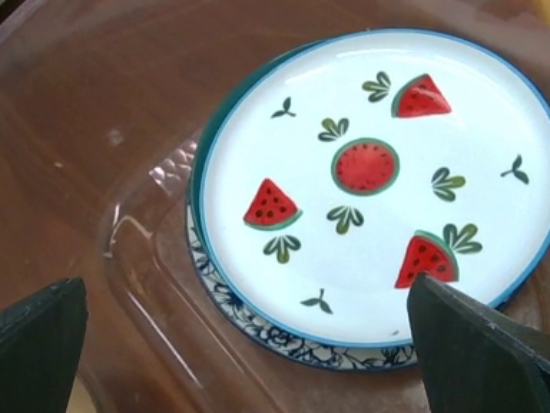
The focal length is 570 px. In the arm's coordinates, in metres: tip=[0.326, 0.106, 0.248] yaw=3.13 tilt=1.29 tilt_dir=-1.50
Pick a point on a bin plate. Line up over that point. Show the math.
Bin plate: at (383, 177)
Where the gripper would land: (349, 388)
Error right in the picture ~ 0.035 m
Error up in the picture ~ 0.108 m
Picture right, in the arm's axes = (cos(yaw), sin(yaw)) = (cos(3.13), sin(3.13)) = (-1.000, 0.012)
Picture up, in the arm's axes = (-sin(yaw), cos(yaw)) = (-0.012, -1.000)
Move = error right * picture right + error up * picture up = 0.035 * (-1.000, 0.012) + 0.108 * (-0.012, -1.000) = (-0.036, -0.108) m
Target = tip + move = (0.326, 0.106) + (-0.036, -0.108) = (0.290, -0.002) m
Distance to move = sqrt((-0.036)**2 + (-0.108)**2) = 0.114 m
Lined up before the move (within 0.02 m)? 0.114 >= 0.02, so no
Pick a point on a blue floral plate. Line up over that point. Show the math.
Blue floral plate: at (242, 306)
Where the gripper would land: (349, 388)
Error right in the picture ~ -0.053 m
Error up in the picture ~ 0.042 m
Picture right, in the arm's axes = (cos(yaw), sin(yaw)) = (cos(3.13), sin(3.13)) = (-1.000, 0.012)
Picture up, in the arm's axes = (-sin(yaw), cos(yaw)) = (-0.012, -1.000)
Move = error right * picture right + error up * picture up = -0.053 * (-1.000, 0.012) + 0.042 * (-0.012, -1.000) = (0.052, -0.043) m
Target = tip + move = (0.326, 0.106) + (0.052, -0.043) = (0.378, 0.063) m
Distance to move = sqrt(0.052**2 + (-0.043)**2) = 0.067 m
Lined up before the move (within 0.02 m)? 0.067 >= 0.02, so no
